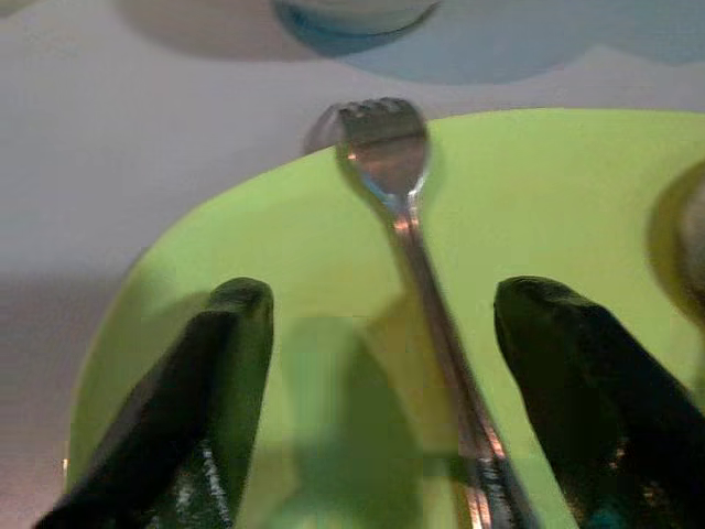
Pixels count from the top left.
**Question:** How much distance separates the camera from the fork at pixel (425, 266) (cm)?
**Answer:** 11.9cm.

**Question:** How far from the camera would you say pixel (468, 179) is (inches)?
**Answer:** 5.2in, roughly.

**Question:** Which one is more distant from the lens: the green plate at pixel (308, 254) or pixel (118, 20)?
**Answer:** Pixel (118, 20) is the farther one.

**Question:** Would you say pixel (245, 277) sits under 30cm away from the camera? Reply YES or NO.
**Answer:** YES.

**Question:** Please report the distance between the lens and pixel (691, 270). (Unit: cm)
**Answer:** Looks like 11.8cm.

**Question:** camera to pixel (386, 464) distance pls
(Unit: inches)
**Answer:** About 3.9in.

